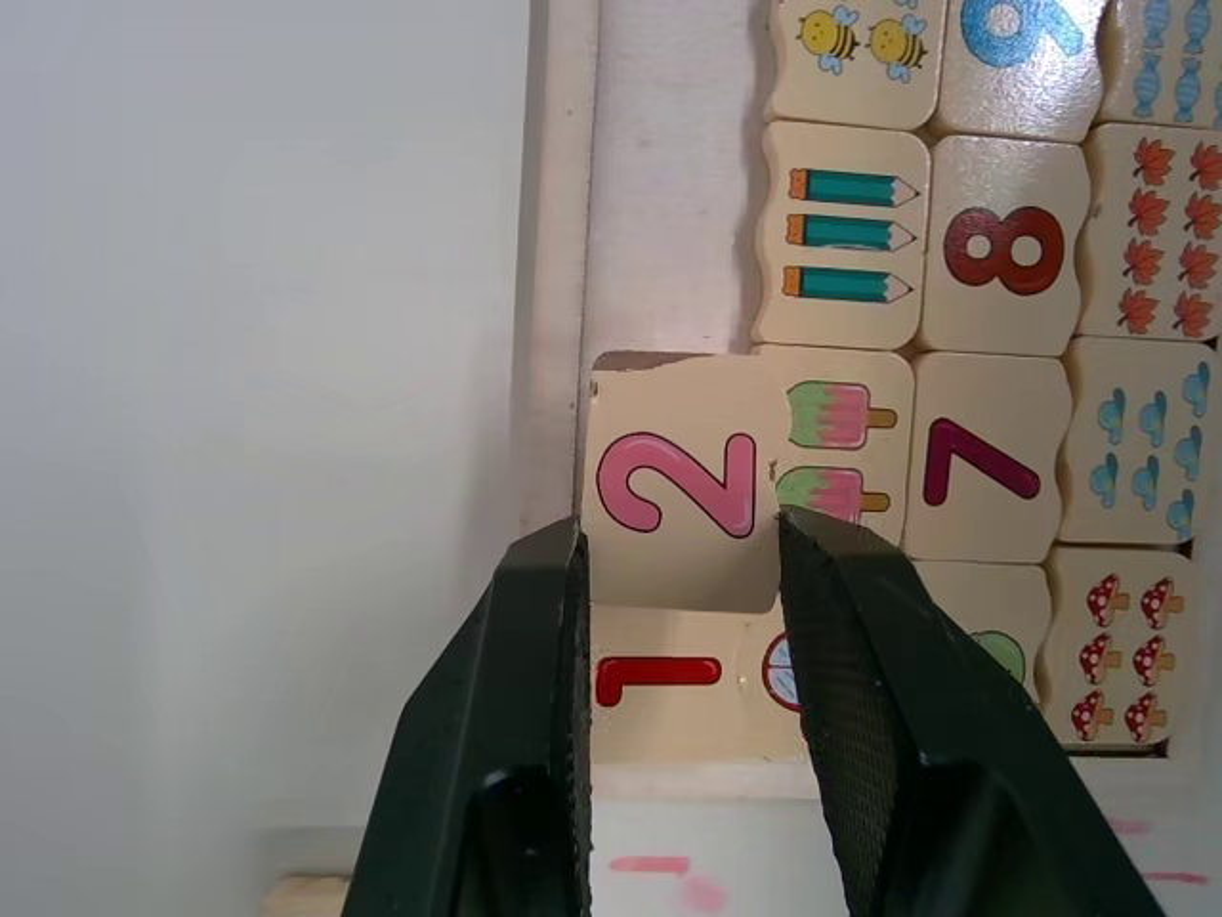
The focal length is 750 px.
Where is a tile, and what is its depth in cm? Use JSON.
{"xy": [1135, 472], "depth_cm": 13.2}
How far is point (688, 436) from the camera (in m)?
0.097
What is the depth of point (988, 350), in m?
0.127
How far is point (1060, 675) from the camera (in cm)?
13.5
